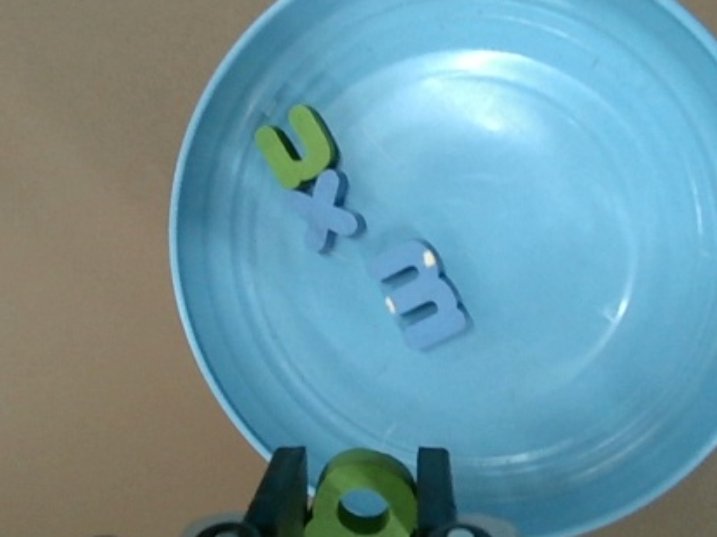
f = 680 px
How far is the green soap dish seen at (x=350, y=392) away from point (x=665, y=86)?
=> not in view
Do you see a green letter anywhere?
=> yes
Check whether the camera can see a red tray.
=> no
